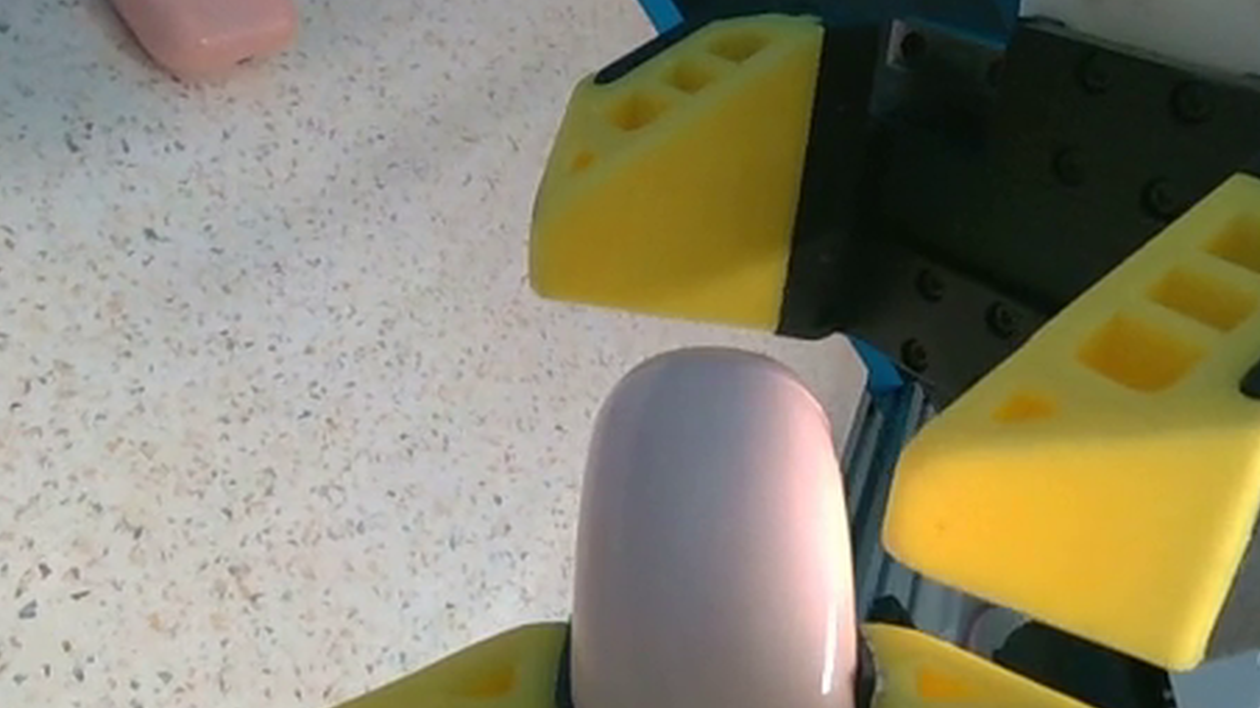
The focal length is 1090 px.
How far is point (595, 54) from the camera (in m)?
0.574
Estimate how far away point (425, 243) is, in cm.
40.4
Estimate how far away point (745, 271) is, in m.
0.191
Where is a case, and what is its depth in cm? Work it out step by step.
Pixel: (715, 631)
Edges: (570, 656), (859, 656)
Span in pixels = 859 - 570 = 289 px
Actual span ≈ 1.9 cm
Distance = focal length × actual span / span in pixels = 1090 × 1.9 / 289 = 7.2 cm
